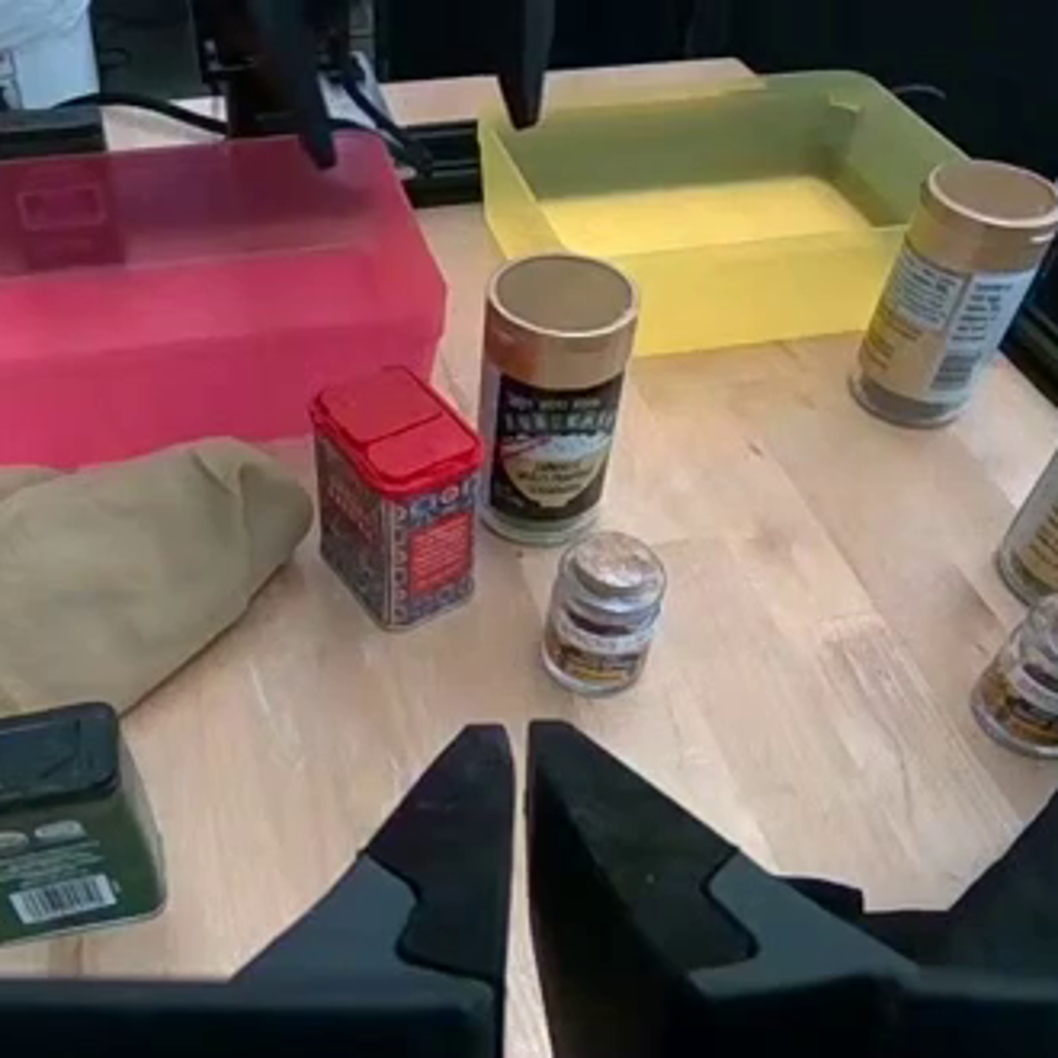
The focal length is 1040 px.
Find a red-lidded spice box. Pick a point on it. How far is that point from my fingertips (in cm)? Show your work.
Where the fingertips would meet: pixel (515, 759), depth ≈ 10.9 cm
Red-lidded spice box: pixel (395, 444), depth ≈ 38.2 cm
Ahead = object depth − fingertip depth = 38.2 − 10.9 = 27.3 cm
Right of the fingertips ≈ -1.7 cm
Down from the fingertips ≈ -6.9 cm
Distance = √(ahead² + right² + down²) = √(27.3² + (-1.7)² + (-6.9)²) = 28.2 cm
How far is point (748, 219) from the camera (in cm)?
65.4
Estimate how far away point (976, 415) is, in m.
0.53
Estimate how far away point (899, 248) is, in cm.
53.0
